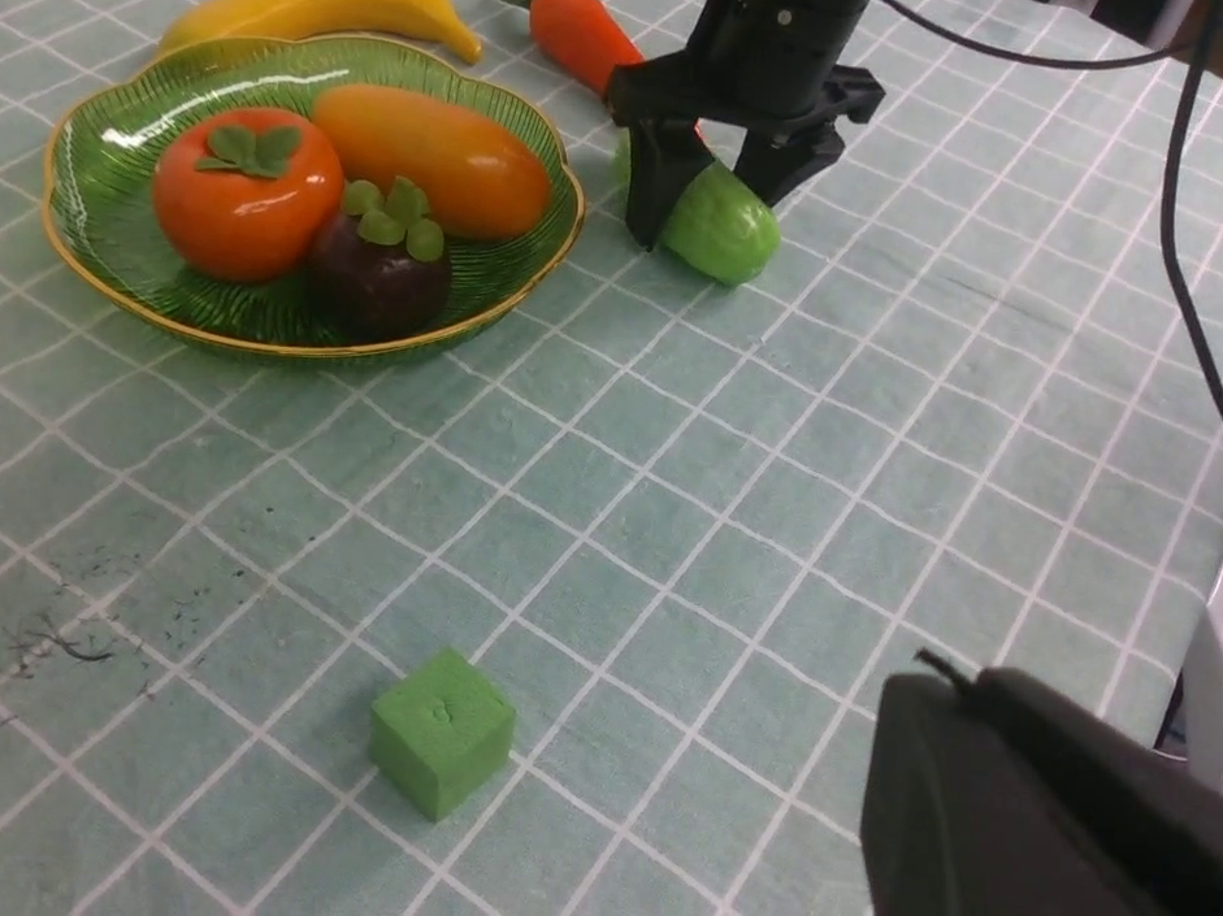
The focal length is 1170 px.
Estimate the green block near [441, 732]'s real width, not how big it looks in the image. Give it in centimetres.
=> 4.9 cm
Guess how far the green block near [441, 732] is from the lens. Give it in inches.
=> 14.9 in
